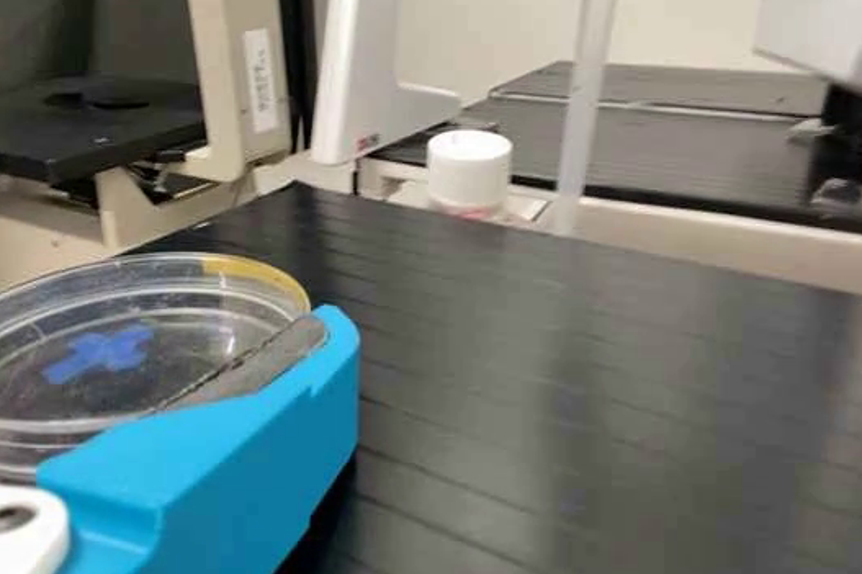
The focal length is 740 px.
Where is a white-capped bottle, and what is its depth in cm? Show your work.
Position in the image: (466, 174)
Edges: (426, 168), (509, 177)
Span in pixels = √((509 − 426)² + (177 − 168)²) = 83 px
True span ≈ 4.2 cm
Depth = focal length × true span ÷ span in pixels = 740 × 4.2 ÷ 83 = 37.4 cm
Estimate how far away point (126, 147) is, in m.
0.41
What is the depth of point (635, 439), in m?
0.20
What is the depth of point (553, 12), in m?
1.20
